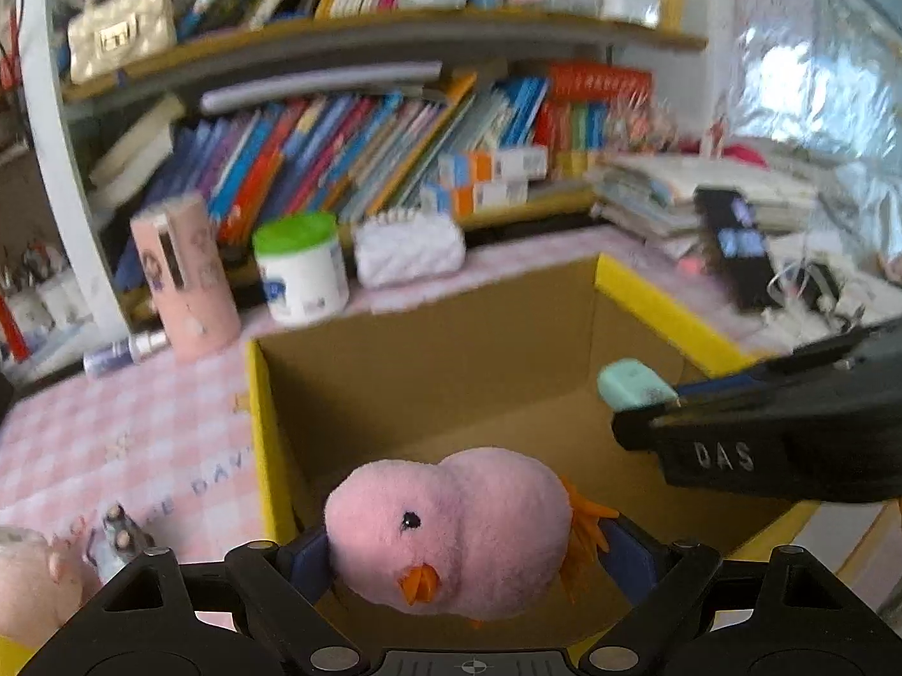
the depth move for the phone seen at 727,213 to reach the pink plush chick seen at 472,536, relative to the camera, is closer
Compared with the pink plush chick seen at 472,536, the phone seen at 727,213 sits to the right in the photo.
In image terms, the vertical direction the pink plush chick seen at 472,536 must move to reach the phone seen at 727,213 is up.
